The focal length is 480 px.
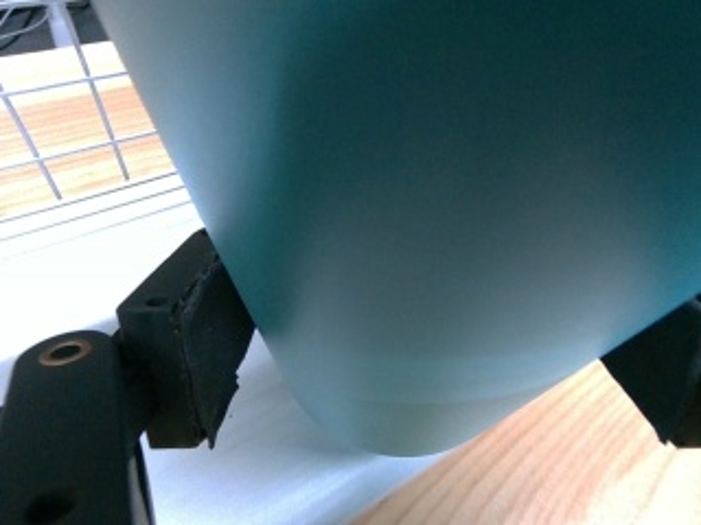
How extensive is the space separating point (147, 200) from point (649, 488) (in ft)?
0.71

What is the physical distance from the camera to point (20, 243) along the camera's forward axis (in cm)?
19.1

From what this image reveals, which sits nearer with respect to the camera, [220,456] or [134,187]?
[220,456]

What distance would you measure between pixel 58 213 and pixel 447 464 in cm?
18.1

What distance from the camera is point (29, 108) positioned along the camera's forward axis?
0.820ft

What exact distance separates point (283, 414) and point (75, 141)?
17.5 cm

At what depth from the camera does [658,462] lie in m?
0.15

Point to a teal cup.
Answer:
(491, 219)

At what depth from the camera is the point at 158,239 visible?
0.20 m

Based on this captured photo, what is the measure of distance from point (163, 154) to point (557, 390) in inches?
7.97

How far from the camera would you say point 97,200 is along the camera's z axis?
209 millimetres

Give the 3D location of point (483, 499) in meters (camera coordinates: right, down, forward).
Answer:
(0.040, 0.072, 0.141)

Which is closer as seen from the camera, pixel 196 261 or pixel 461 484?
pixel 196 261

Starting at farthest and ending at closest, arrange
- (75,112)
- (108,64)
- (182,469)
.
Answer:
1. (108,64)
2. (75,112)
3. (182,469)

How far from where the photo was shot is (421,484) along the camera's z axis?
144 millimetres

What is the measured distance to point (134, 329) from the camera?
0.241 feet

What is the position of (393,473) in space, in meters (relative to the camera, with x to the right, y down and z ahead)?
(0.013, 0.064, 0.143)

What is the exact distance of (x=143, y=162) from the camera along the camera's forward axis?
0.23m
